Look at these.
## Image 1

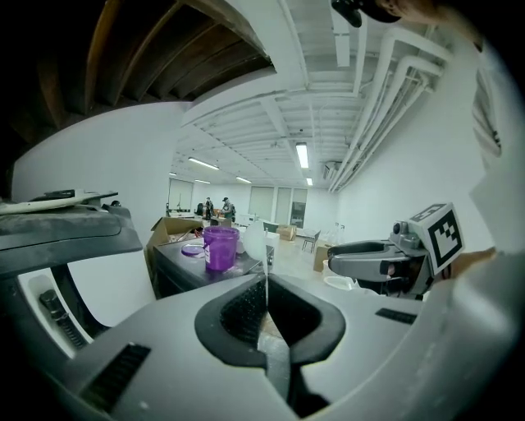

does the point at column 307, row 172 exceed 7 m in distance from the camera No
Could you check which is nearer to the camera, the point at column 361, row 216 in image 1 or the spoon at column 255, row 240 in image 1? The spoon at column 255, row 240 in image 1
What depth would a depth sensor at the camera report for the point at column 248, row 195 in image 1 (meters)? 5.27 m
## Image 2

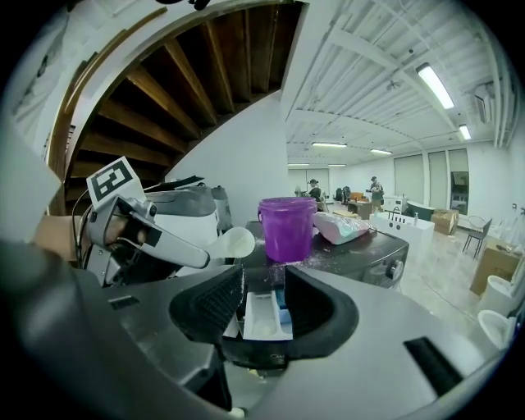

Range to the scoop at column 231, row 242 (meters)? 0.17 m
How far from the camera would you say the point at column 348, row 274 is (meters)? 0.24 m
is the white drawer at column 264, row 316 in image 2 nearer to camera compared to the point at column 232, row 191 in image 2 Yes
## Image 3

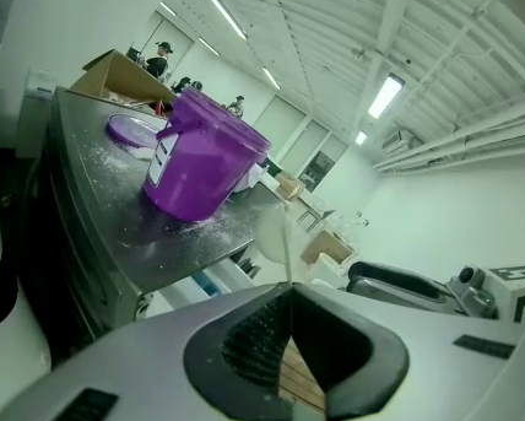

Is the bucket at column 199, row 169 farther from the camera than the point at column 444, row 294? Yes
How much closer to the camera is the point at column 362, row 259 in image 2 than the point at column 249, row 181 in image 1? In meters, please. 4.79 m
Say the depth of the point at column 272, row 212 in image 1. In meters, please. 5.17 m
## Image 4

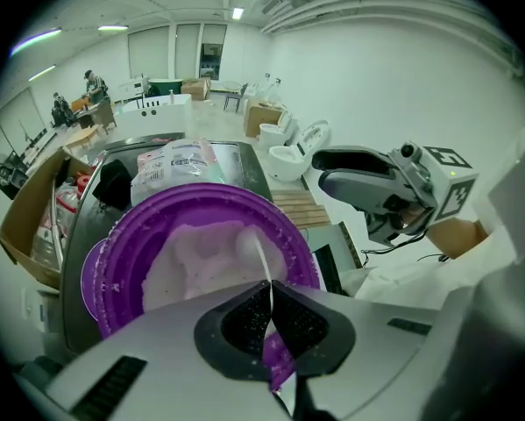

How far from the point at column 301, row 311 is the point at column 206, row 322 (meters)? 0.05 m
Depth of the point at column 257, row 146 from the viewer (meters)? 2.40 m
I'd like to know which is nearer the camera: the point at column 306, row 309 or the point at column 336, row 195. The point at column 306, row 309
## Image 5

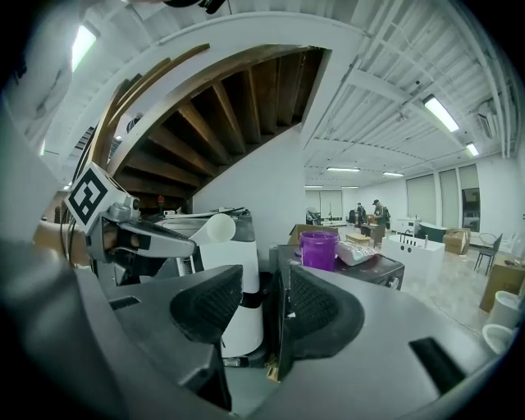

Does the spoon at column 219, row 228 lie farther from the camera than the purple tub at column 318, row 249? No
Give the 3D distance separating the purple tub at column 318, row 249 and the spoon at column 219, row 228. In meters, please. 0.40 m
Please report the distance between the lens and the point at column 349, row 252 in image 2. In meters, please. 0.32 m
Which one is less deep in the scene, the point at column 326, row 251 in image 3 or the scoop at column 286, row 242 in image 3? The scoop at column 286, row 242 in image 3
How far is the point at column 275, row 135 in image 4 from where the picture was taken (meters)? 2.12 m
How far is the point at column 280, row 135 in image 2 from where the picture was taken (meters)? 1.60 m
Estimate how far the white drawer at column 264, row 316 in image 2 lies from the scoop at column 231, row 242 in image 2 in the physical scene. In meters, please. 0.23 m
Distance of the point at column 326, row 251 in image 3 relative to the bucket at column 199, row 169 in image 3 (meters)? 2.85 m
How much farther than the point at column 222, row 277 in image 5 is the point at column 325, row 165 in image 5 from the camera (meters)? 3.83 m
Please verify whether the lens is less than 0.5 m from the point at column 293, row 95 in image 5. No
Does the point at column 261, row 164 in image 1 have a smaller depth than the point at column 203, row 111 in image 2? No
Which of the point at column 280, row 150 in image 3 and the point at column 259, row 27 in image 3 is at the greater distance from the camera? The point at column 280, row 150 in image 3
